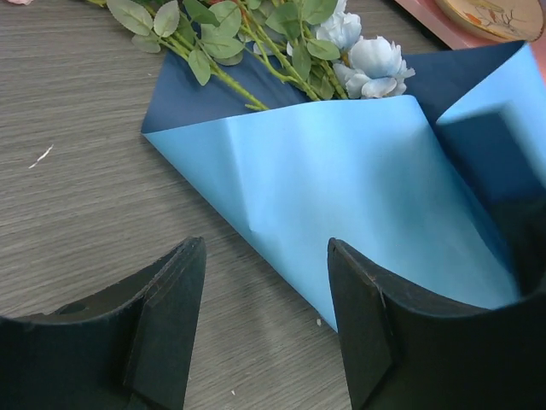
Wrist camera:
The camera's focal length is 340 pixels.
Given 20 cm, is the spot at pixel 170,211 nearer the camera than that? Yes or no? No
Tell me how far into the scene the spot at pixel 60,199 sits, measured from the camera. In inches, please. ~9.2 in
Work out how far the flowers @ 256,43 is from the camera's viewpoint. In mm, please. ~301 mm
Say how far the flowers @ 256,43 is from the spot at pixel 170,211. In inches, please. ~6.7 in
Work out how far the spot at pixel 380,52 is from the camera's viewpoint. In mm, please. ~278 mm
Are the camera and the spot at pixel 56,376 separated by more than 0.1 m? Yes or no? No
